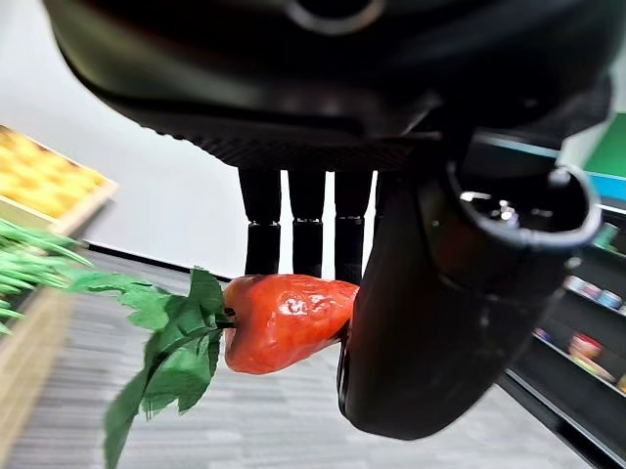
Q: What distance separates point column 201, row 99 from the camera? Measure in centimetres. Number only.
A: 5.0
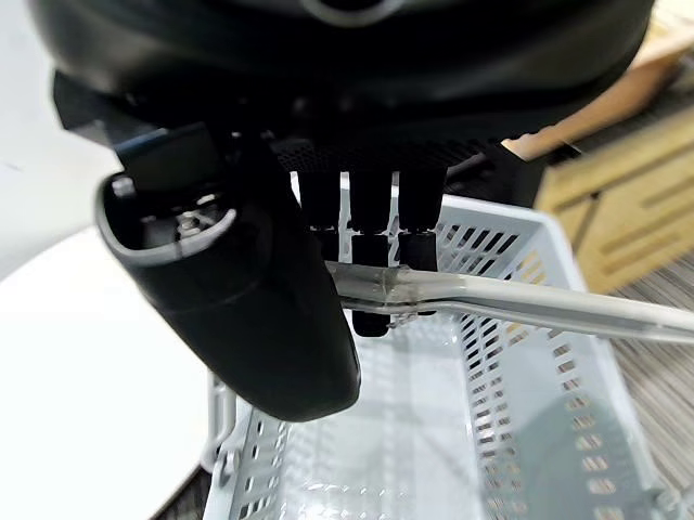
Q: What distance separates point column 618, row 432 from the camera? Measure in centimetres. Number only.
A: 20.8
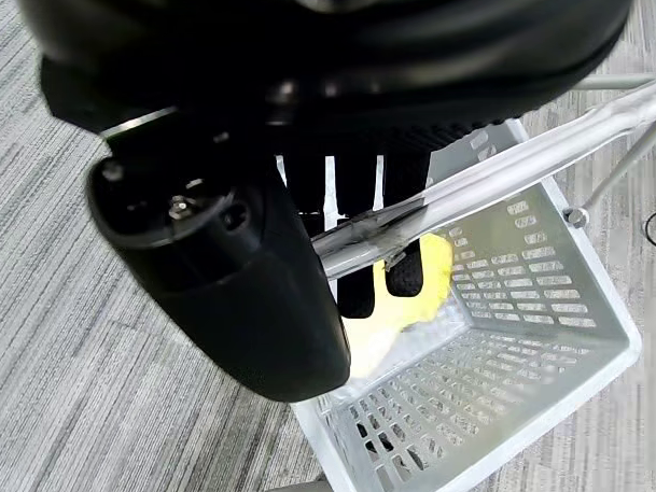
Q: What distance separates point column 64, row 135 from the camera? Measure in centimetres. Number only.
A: 69.5
